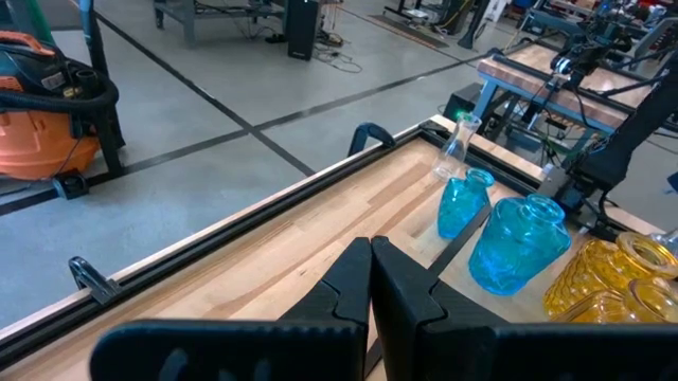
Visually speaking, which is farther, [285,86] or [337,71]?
[337,71]

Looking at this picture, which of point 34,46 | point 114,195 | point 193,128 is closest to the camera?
point 34,46

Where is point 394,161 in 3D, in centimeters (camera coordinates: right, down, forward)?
(12.0, -7.2, 77.3)

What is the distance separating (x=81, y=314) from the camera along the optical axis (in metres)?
0.366

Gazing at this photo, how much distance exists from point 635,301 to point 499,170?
634 mm

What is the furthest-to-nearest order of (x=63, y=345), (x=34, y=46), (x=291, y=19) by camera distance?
1. (x=291, y=19)
2. (x=34, y=46)
3. (x=63, y=345)

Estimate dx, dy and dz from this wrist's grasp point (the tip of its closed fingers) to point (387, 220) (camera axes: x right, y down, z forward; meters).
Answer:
(0.072, 0.030, 0.505)

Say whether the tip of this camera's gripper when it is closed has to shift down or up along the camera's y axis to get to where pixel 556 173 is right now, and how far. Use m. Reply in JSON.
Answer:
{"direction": "up", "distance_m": 0.065}

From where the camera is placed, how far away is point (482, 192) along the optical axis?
54.2cm

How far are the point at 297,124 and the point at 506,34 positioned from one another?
5.728 m

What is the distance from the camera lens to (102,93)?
4.891 feet

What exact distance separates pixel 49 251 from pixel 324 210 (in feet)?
4.485

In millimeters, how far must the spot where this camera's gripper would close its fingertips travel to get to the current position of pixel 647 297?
238

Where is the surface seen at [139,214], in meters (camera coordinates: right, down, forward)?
(-0.936, 0.097, 1.580)

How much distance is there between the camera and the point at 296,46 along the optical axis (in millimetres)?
3589

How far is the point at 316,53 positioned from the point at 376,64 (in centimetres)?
73.2

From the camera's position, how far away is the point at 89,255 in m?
1.367

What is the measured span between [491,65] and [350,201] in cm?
142.9

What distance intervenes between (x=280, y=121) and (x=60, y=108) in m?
1.378

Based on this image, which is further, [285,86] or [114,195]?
[285,86]

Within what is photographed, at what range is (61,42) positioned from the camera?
278.9cm

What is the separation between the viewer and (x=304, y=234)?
0.547 meters

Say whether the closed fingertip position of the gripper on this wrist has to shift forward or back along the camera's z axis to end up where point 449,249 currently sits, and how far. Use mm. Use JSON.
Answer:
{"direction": "forward", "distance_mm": 218}

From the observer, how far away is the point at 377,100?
3.251 metres

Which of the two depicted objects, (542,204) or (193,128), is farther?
(193,128)

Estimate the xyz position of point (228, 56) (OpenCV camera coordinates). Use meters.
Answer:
(-1.083, -1.312, 3.274)

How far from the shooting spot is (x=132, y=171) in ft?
5.865
